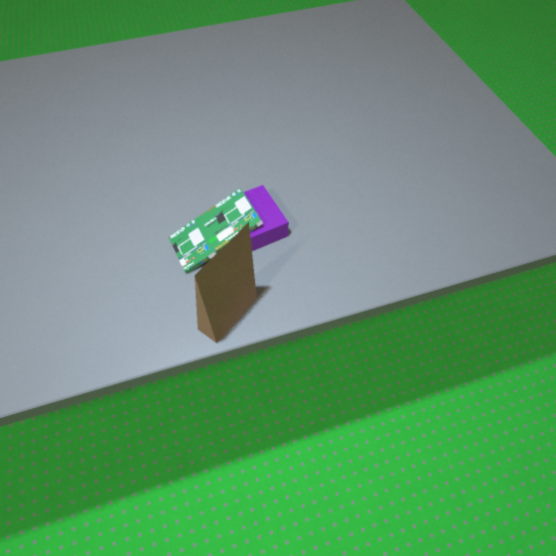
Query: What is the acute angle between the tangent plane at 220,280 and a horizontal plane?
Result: 90 degrees
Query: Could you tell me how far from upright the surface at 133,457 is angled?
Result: 90 degrees
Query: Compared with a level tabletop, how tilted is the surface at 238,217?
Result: 20 degrees
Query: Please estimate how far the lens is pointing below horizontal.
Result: 58 degrees
